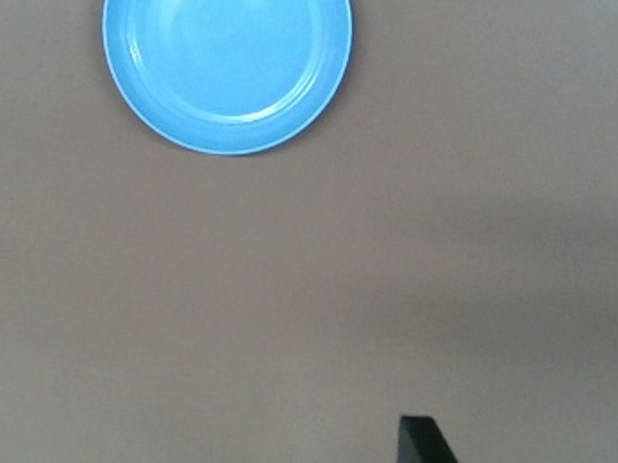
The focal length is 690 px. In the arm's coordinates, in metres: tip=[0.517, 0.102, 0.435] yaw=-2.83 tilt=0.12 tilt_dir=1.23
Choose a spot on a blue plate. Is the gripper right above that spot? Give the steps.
Blue plate: at (229, 24)
Where the gripper would land: (266, 145)
Error right in the image ≈ -0.029 m
Error up in the image ≈ 0.098 m
Image right, in the arm's axes = (cos(yaw), sin(yaw)) = (cos(-2.83), sin(-2.83)) = (-0.952, -0.307)
Image up, in the arm's axes = (-sin(yaw), cos(yaw)) = (0.307, -0.952)
Move = error right × image right + error up × image up = -0.029 × (-0.952, -0.307) + 0.098 × (0.307, -0.952) = (0.058, -0.084) m
New position = tip + move = (0.517, 0.102) + (0.058, -0.084) = (0.575, 0.018) m
Length of the move = √(0.058² + (-0.084)²) = 0.102 m
Lined up (within 0.02 m)? 0.102 ≥ 0.02, so no
